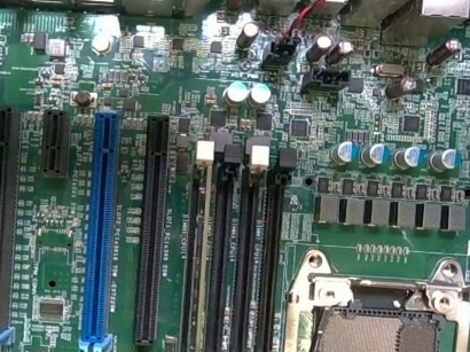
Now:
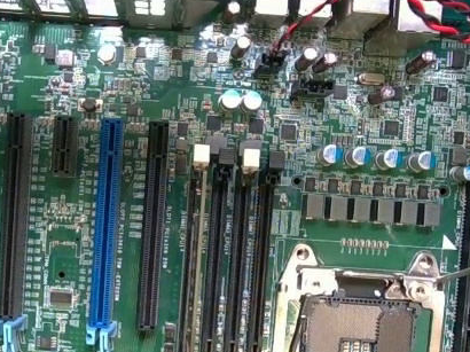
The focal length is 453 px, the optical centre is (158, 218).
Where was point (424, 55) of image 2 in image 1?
[448, 44]
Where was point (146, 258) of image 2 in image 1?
[144, 265]
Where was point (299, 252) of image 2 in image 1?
[311, 259]
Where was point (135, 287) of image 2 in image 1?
[133, 297]
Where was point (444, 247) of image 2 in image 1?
[469, 253]
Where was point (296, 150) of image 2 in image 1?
[308, 148]
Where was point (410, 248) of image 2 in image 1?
[433, 254]
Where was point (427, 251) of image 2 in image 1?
[450, 258]
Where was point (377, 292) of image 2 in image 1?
[397, 303]
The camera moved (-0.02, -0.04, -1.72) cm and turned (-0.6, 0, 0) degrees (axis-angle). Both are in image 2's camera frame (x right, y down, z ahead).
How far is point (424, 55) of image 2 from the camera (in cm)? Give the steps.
Match in image 1: (448, 44)
Lens distortion: too large to triangulate
Estimated depth ≈ 19.0 cm
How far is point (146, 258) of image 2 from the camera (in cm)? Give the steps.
Match in image 1: (144, 265)
Lens distortion: small
Without the rotation = (144, 265) rotated by (0.6, 0, 0) degrees = (144, 260)
Disparity in x = 144 - 146 = -2 px, too small to triangulate
Estimated depth ≈ 20.1 cm
